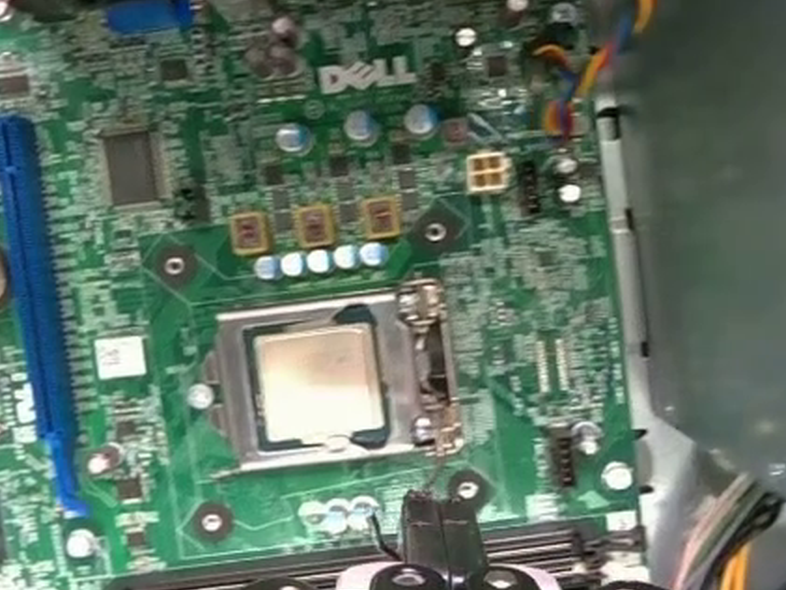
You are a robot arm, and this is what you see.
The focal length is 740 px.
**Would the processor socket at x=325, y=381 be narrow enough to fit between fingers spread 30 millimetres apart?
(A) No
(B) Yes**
(A)

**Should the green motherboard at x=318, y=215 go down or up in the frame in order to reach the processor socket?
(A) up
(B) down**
(B)

